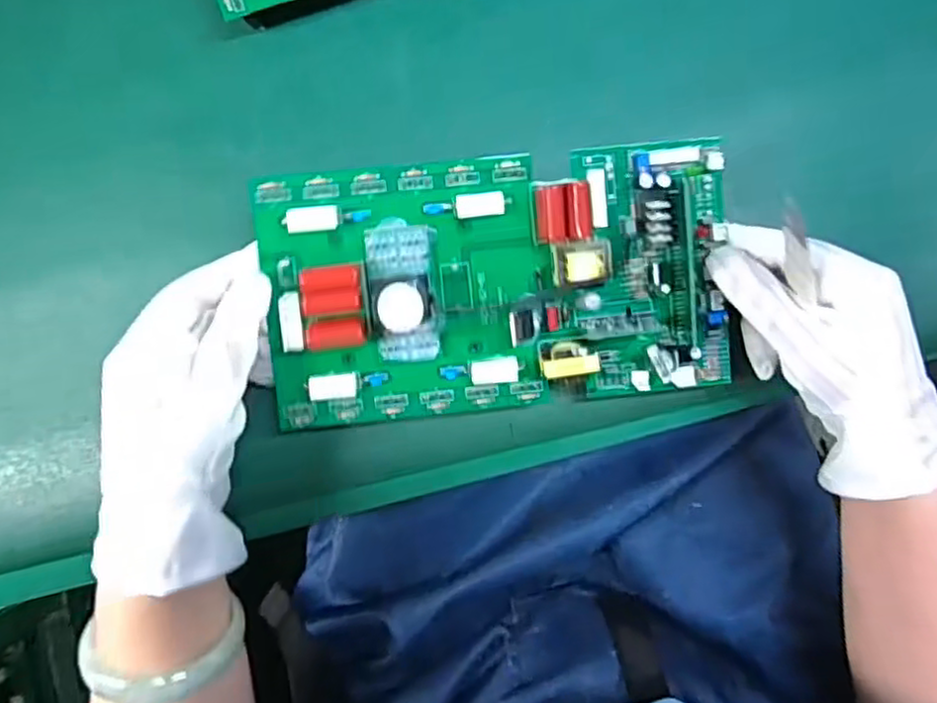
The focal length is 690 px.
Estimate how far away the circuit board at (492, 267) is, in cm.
33.8
